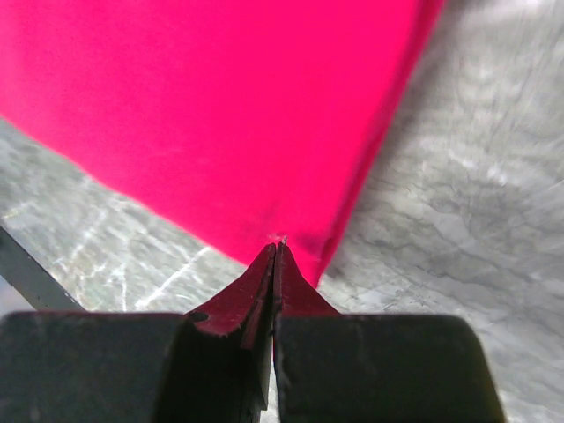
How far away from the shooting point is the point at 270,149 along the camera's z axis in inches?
6.07

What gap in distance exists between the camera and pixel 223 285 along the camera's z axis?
9.36 inches

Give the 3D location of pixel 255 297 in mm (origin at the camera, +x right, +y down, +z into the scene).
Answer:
(-9, 23, 90)

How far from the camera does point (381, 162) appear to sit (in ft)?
0.469

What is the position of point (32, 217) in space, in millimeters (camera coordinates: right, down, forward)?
(-281, 8, 376)

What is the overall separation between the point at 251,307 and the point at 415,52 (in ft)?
0.323

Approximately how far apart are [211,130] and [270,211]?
4.8 cm

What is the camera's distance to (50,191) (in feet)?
1.059

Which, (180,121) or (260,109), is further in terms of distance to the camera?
(180,121)

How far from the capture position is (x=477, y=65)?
4.41 inches

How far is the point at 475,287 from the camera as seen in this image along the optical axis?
144mm

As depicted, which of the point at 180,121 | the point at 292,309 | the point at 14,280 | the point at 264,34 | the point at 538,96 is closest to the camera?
the point at 292,309

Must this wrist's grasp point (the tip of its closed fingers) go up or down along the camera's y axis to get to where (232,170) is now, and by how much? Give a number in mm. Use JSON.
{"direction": "up", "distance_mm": 37}

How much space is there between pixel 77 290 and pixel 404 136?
40.4cm

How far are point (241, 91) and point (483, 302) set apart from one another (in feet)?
0.447

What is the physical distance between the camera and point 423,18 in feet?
0.362

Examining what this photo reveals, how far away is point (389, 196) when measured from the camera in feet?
0.482

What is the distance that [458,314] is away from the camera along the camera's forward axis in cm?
15.3

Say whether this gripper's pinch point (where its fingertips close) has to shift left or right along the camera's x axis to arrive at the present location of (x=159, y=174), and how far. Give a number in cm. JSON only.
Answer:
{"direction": "left", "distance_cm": 6.6}

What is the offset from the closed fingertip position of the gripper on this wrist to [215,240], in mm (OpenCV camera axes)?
(-36, -1, 46)

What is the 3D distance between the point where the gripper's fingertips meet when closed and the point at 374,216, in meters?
0.047

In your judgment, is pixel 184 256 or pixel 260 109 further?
pixel 184 256

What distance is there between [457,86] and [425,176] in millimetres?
35

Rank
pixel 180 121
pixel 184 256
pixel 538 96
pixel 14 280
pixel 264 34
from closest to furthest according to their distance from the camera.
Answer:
pixel 538 96 < pixel 264 34 < pixel 180 121 < pixel 184 256 < pixel 14 280

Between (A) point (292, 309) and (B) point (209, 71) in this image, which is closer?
(A) point (292, 309)

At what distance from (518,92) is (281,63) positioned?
82 millimetres

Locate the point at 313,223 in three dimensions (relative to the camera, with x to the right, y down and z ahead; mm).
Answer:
(11, 6, 158)
